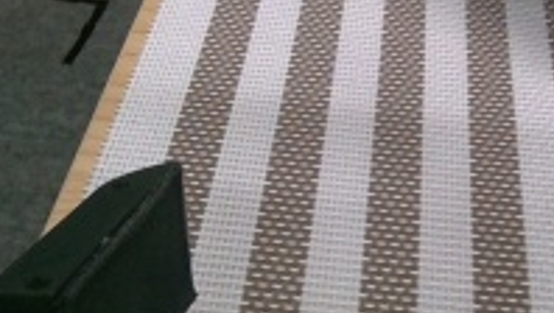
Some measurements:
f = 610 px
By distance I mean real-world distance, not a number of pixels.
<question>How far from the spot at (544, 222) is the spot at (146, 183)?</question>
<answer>85 mm.</answer>
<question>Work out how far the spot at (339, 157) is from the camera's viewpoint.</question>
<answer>138 mm.</answer>
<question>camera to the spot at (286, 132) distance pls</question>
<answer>143 mm.</answer>
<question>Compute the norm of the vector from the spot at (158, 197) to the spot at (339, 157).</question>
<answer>61 mm.</answer>
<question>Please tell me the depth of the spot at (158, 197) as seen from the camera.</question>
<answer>84 mm.</answer>
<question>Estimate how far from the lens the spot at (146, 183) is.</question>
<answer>87 mm.</answer>
